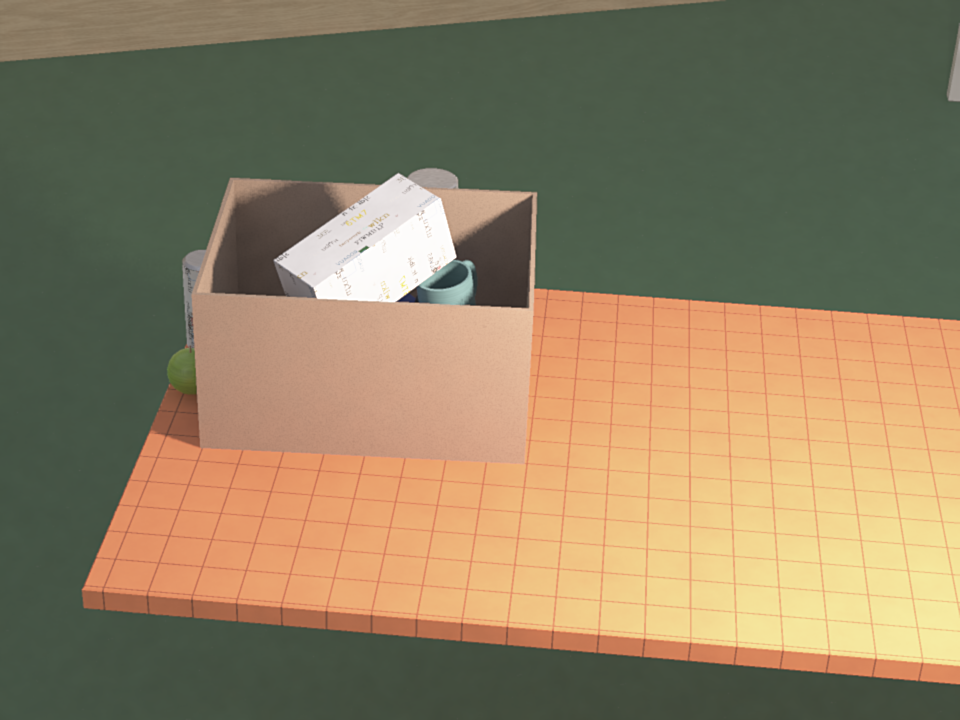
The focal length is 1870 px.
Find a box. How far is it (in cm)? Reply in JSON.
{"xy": [371, 247], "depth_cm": 222.0}
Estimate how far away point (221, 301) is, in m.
2.188
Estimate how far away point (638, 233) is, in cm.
432.5
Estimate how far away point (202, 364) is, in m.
2.236
